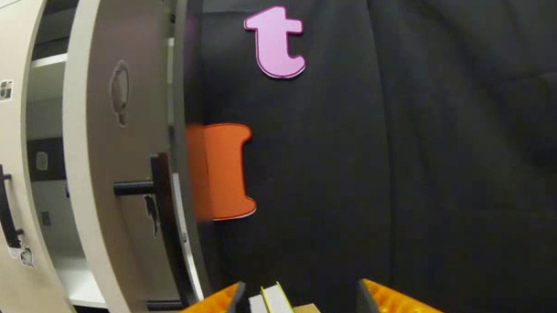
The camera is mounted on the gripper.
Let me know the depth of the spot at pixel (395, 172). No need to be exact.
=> I'd say 99 cm.
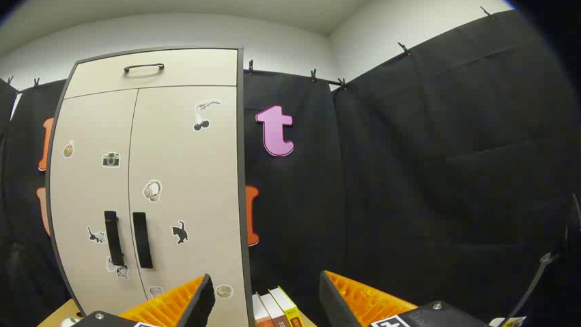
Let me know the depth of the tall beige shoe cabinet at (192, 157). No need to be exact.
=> I'd say 50 cm.
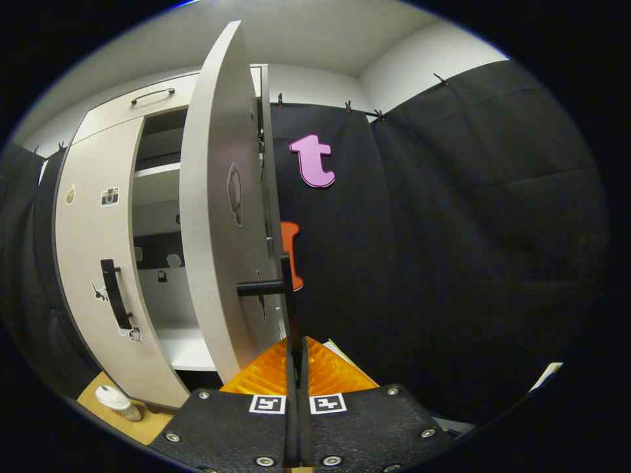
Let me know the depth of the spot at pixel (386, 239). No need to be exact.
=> I'd say 97 cm.
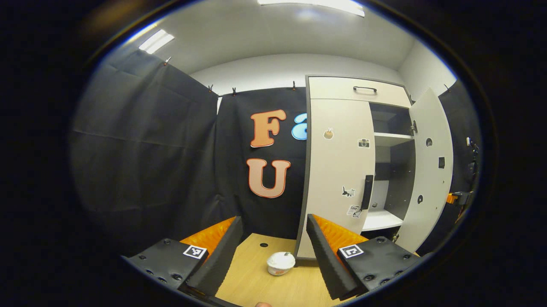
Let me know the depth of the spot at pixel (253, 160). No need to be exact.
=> I'd say 105 cm.
